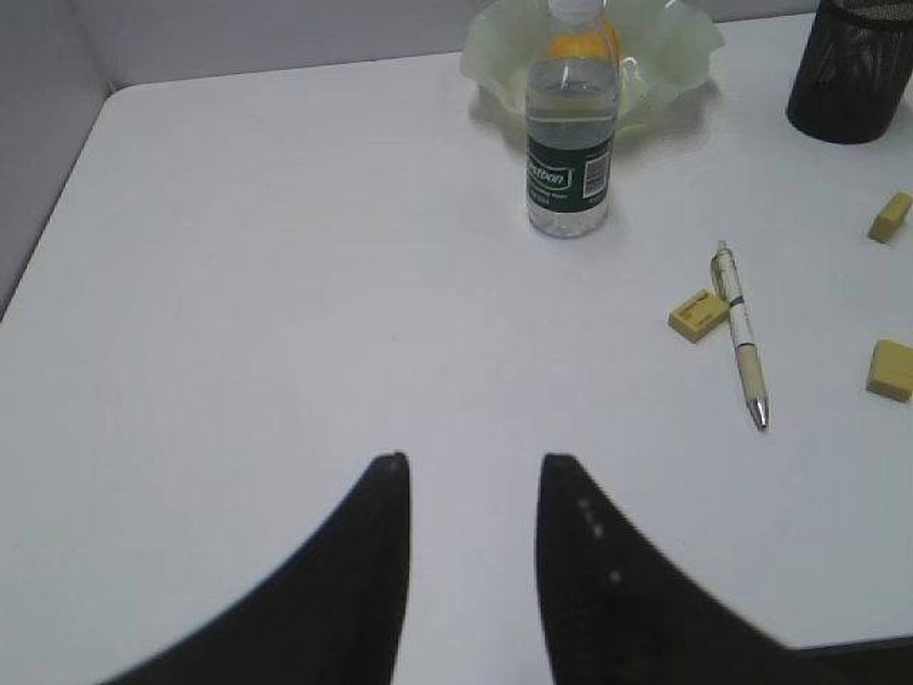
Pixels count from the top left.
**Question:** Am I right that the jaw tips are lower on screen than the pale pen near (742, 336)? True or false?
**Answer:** True.

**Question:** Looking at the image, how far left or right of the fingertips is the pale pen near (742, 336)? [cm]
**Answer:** Right by 17.1 centimetres.

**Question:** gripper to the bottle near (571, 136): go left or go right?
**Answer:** Right.

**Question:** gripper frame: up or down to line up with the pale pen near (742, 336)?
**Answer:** Down.

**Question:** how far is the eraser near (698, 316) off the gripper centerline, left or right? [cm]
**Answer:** Right by 14.5 centimetres.

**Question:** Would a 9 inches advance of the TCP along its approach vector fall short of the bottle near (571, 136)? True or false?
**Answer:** True.

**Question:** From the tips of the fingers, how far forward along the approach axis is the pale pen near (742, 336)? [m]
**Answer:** ~0.300 metres.

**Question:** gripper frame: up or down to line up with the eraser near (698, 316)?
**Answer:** Down.

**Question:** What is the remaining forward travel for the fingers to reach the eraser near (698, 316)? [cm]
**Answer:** ~30.7 centimetres.

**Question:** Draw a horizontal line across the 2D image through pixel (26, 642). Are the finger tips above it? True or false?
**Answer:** True.

